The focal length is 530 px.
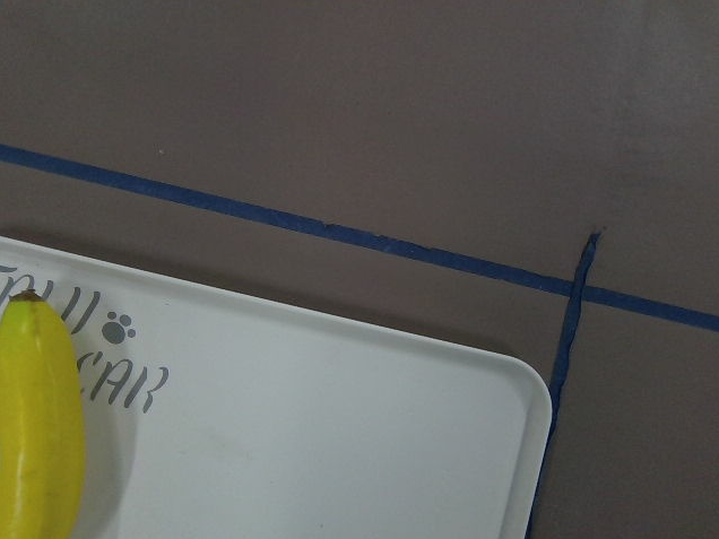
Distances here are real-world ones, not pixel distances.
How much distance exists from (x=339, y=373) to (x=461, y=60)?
0.213 meters

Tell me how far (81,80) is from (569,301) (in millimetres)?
334

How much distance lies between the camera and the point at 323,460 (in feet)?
1.057

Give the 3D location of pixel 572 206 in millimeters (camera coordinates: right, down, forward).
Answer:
(136, -41, 337)

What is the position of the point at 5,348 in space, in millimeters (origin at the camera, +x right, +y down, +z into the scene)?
(-191, 43, 282)

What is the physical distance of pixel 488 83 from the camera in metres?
0.337

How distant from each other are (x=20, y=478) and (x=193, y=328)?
11.6 cm

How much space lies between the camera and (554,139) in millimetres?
337

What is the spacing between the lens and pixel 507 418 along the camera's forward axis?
12.88 inches

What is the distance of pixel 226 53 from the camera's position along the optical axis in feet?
1.081

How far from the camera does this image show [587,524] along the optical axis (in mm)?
331

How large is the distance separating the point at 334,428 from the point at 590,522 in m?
0.174

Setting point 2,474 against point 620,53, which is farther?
point 620,53

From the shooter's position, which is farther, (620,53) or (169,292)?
(620,53)

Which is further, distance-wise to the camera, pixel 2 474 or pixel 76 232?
pixel 76 232

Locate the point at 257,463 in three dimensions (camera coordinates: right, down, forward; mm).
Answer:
(-62, 119, 320)

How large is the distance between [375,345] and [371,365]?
1.3cm

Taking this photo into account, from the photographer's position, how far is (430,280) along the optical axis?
331 millimetres

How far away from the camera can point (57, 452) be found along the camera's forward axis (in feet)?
0.922

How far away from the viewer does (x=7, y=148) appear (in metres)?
0.321

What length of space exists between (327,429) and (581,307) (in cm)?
17.8
